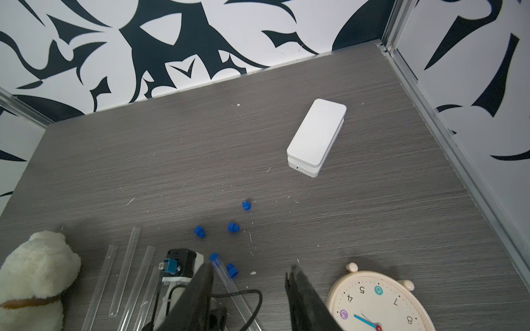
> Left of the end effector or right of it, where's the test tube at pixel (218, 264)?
Confirmed: left.
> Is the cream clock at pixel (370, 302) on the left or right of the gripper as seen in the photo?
Right, as far as I can tell.
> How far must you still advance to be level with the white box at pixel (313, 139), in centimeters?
About 28.0cm along the axis.
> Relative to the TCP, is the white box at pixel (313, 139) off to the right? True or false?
True.
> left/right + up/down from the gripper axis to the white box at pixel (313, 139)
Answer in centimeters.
It's 10.8cm to the right and 2.7cm down.
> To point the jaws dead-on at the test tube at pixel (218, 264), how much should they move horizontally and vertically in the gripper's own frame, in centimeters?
Move 7.2cm to the left and 22.0cm down.
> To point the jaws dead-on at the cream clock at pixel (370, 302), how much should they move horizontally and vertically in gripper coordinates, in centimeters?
Shift 15.7cm to the right and 18.2cm down.
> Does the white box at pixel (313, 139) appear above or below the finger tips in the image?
In the image, the white box at pixel (313, 139) is above the finger tips.
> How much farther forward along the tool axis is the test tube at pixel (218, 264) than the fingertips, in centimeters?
17.2cm along the approach axis.
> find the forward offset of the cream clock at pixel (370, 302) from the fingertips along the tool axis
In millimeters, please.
Roughly 89mm.
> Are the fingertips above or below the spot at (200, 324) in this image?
The fingertips appear above the spot at (200, 324) in the image.
